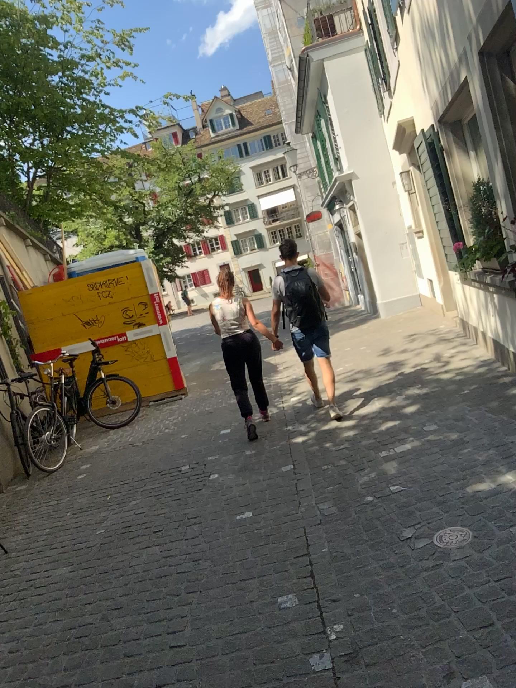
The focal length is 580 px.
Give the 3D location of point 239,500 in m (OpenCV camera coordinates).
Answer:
(-0.14, 1.09, 4.00)

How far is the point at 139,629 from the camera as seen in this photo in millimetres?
2674

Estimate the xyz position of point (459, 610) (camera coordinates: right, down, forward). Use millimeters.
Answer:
(777, 1038, 2234)

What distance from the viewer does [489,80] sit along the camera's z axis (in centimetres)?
381

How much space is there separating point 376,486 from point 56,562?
2.07 metres

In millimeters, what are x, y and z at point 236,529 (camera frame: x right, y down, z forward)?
(-137, 1145, 3525)

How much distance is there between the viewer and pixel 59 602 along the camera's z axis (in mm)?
3098

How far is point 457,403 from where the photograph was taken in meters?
4.70

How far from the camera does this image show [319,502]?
3600 millimetres

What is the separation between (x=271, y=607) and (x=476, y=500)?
122cm

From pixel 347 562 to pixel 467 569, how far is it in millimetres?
584

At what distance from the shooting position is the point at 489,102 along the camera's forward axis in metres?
3.86

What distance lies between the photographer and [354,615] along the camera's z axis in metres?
2.39

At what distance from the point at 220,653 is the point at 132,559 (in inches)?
48.0

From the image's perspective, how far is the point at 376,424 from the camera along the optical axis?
482cm

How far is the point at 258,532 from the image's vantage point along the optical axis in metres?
3.41
